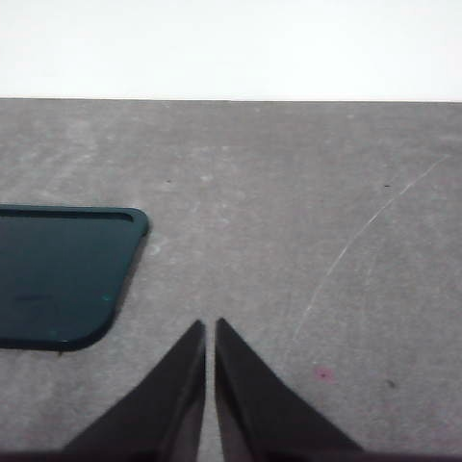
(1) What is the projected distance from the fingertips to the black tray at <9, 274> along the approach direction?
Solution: 19.0 cm in the pointing direction.
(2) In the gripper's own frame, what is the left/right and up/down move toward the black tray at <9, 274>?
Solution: Move the gripper 15.0 cm to the left and 7.8 cm down.
